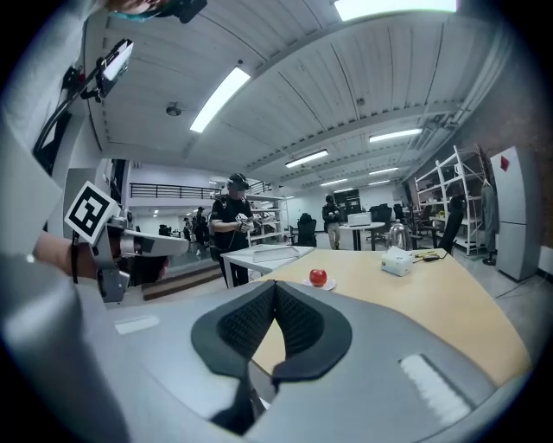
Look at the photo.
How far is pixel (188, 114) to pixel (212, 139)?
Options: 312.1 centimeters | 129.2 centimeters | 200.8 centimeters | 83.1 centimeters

83.1 centimeters

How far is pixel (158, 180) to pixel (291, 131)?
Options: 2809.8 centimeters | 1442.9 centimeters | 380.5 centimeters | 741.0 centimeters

741.0 centimeters

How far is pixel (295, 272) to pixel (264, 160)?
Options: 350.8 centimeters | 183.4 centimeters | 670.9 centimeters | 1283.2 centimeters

350.8 centimeters

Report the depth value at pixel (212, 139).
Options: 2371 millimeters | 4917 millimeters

2371 millimeters

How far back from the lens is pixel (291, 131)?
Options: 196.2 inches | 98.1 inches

98.1 inches

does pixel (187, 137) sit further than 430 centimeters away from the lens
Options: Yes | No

No

